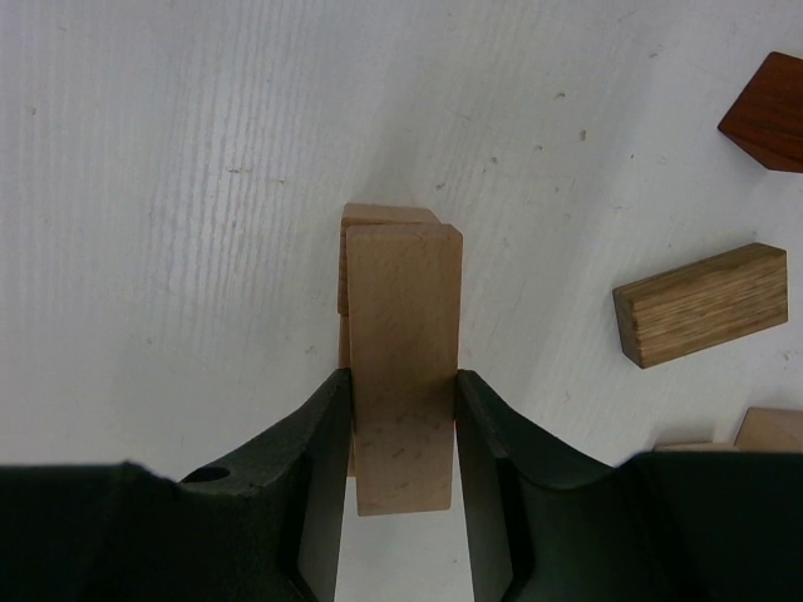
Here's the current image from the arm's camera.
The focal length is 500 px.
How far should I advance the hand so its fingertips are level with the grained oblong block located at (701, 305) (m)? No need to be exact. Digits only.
0.03
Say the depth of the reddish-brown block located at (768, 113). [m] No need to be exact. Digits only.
0.16
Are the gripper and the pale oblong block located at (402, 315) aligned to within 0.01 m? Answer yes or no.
No
